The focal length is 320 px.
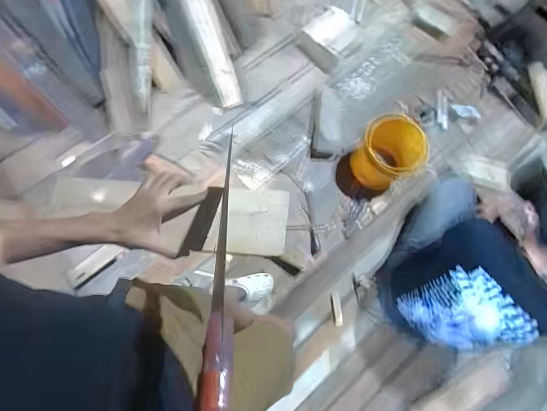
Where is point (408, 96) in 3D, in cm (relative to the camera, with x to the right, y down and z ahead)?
(67.6, -55.0, 160.0)

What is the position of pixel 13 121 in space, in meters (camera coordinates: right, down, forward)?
(-1.110, -0.356, 1.357)

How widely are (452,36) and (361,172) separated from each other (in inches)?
36.33

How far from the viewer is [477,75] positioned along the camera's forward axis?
161.5 centimetres

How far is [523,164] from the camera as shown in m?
1.40

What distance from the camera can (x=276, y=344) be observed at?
0.67 metres

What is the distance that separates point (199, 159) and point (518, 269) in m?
1.29

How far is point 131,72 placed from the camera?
1465mm

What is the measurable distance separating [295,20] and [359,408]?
69.32 inches

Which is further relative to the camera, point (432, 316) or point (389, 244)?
point (389, 244)

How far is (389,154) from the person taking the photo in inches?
57.71

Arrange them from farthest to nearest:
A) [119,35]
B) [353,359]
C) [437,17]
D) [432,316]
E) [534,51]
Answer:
1. [437,17]
2. [534,51]
3. [119,35]
4. [353,359]
5. [432,316]

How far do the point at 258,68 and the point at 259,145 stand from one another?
0.42 meters

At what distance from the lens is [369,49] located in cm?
160.3

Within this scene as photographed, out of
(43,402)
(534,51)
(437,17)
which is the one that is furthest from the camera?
(437,17)

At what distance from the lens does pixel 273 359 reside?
651 millimetres

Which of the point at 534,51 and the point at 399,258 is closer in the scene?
the point at 399,258

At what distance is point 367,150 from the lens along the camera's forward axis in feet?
4.92

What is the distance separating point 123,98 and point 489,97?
179.2cm

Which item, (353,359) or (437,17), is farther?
(437,17)

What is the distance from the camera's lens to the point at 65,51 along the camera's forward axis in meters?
1.27

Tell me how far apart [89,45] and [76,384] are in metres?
1.47

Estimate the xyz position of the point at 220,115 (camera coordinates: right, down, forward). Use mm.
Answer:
(-257, -435, 1534)
